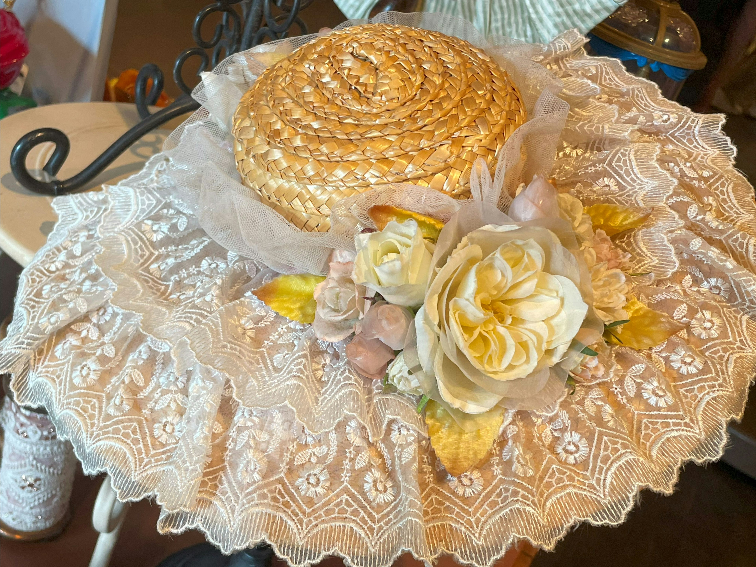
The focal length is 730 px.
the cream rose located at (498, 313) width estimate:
8.2cm
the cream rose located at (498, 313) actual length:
11.4cm
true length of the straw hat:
17.6cm
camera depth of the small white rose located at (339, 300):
43.0cm
